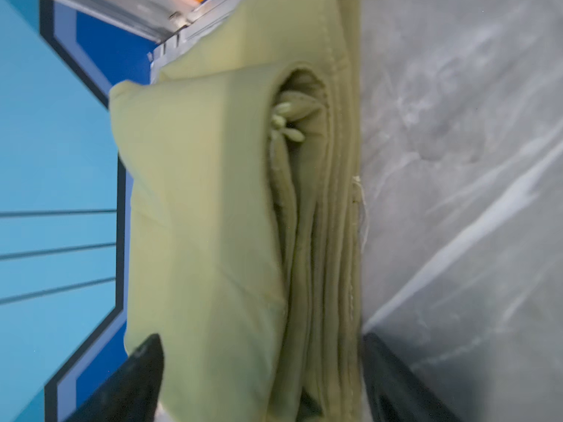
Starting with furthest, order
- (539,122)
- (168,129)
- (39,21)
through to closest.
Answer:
1. (39,21)
2. (168,129)
3. (539,122)

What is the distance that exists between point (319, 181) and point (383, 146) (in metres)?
0.027

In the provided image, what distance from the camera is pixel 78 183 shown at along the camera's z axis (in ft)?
0.764

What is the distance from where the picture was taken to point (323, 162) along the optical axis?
0.098 meters

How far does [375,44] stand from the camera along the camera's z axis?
98 mm

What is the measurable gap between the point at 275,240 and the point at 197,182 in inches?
1.99

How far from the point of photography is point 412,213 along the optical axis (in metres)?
0.093

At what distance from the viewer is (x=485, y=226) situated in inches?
3.16

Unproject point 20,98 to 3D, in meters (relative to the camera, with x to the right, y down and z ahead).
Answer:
(-0.224, -0.090, 0.193)

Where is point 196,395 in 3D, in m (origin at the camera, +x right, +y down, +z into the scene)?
(-0.044, 0.089, 0.129)

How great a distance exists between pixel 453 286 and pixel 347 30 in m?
0.095

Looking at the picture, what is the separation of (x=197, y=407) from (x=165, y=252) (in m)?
0.088

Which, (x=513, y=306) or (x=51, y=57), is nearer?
(x=513, y=306)

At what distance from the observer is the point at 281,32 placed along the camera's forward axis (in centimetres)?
10.1

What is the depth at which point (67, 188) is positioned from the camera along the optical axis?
22.8 cm

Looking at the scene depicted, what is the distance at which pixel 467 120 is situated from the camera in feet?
0.268

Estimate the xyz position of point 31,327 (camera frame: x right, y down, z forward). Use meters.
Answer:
(-0.239, 0.105, 0.222)

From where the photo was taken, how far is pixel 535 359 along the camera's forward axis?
75mm

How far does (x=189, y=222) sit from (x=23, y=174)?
195 mm

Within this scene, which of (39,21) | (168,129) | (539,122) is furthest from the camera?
(39,21)

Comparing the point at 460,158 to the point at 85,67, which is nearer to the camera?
the point at 460,158

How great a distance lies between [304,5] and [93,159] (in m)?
0.250

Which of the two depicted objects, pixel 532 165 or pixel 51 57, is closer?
pixel 532 165
